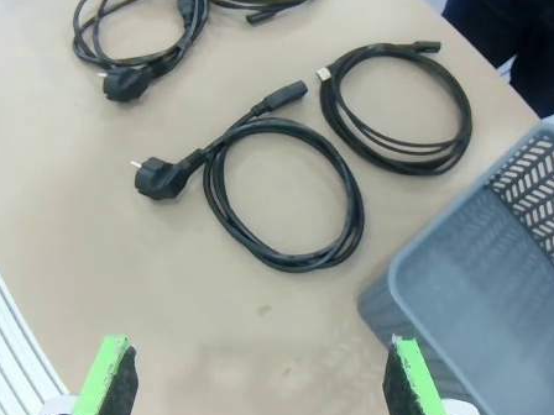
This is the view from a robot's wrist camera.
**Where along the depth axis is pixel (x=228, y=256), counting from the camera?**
40.5 cm.

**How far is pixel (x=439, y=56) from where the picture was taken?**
It's 50.4 cm away.

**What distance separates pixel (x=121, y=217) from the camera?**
About 40.9 cm from the camera.

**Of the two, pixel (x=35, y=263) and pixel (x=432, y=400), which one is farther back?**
Looks like pixel (x=35, y=263).

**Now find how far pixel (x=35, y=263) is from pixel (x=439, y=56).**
approx 50.4 cm

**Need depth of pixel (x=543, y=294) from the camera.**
About 41.3 cm.

